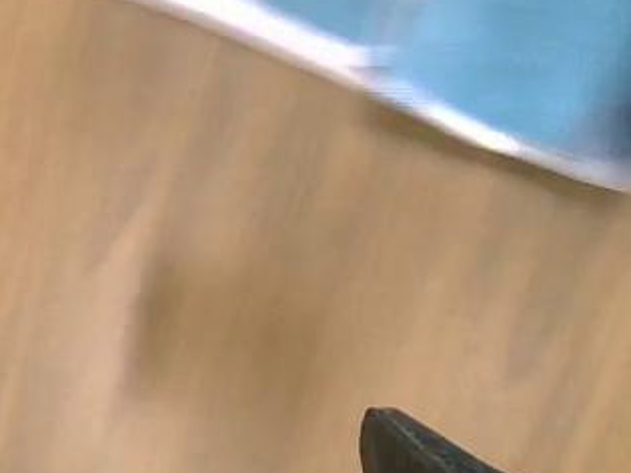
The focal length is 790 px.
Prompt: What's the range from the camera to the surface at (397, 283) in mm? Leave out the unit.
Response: 252

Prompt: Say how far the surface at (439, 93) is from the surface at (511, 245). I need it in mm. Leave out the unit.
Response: 52

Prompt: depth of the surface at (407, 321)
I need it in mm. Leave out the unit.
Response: 252

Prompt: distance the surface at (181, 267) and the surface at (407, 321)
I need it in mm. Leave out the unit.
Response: 73

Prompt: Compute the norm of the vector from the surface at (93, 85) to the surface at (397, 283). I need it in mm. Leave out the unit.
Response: 114

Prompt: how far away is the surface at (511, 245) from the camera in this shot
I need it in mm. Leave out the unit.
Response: 254

